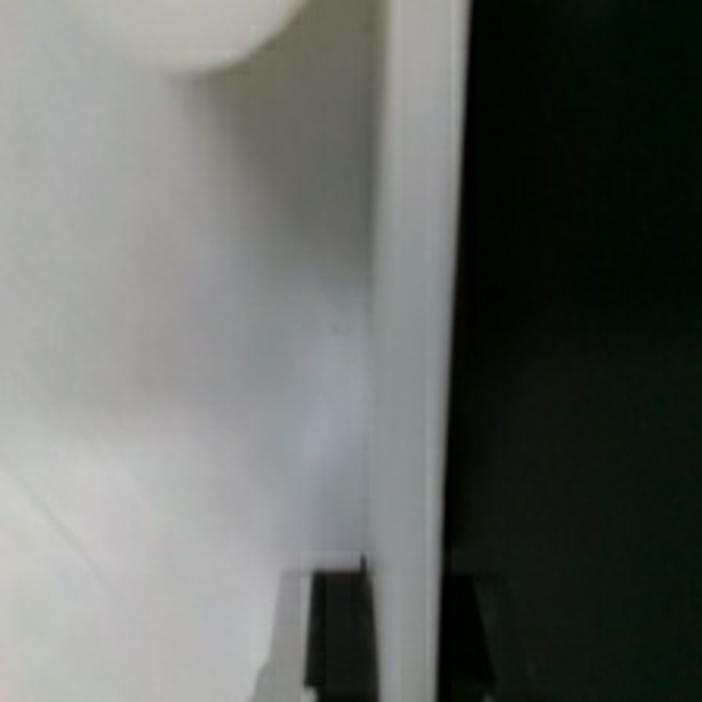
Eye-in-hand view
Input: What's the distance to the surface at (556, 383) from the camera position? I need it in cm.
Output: around 10.3cm
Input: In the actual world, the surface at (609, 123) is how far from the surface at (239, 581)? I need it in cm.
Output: around 9.0cm
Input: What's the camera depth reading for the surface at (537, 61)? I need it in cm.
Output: around 9.0cm
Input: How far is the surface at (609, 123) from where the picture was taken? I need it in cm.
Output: around 9.3cm
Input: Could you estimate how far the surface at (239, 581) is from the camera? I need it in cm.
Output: around 10.6cm
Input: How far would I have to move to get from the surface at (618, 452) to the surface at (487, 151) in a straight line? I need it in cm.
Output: around 4.8cm
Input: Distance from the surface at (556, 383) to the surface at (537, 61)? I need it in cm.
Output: around 3.7cm
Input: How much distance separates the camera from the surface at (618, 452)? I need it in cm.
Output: around 10.7cm
